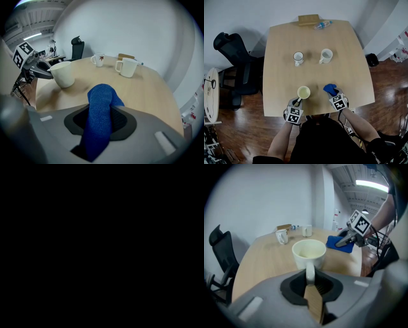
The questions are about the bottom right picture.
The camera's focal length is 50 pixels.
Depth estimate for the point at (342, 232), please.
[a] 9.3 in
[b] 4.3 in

a

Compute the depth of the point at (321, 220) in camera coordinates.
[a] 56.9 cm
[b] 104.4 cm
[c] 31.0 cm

b

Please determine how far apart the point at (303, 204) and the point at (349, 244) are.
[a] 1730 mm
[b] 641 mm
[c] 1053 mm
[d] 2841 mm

c

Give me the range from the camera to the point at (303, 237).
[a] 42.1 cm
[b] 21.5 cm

a

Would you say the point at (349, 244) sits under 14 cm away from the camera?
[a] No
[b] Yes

a

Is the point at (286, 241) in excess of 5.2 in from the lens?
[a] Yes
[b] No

a

